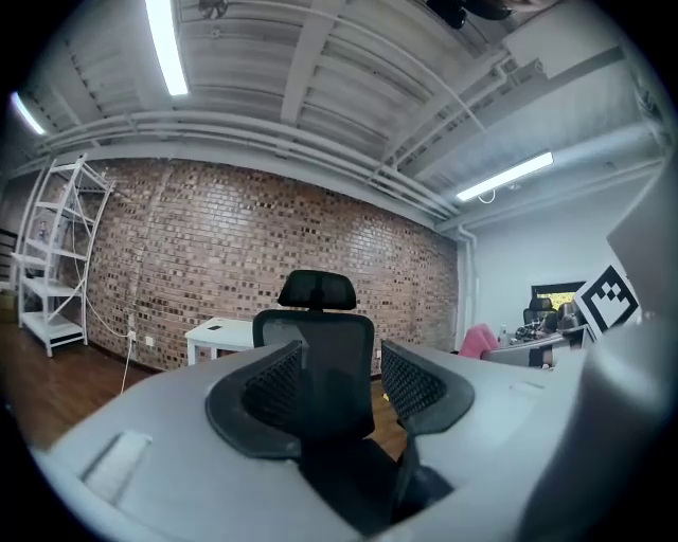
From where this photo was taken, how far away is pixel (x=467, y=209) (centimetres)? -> 216.0cm
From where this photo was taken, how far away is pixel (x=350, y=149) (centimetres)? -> 137.1cm
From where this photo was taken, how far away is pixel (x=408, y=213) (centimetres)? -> 228.4cm
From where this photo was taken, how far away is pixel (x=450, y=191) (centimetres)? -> 218.1cm
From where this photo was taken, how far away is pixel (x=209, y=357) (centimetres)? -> 110.4cm
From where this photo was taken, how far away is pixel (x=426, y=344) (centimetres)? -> 215.4cm
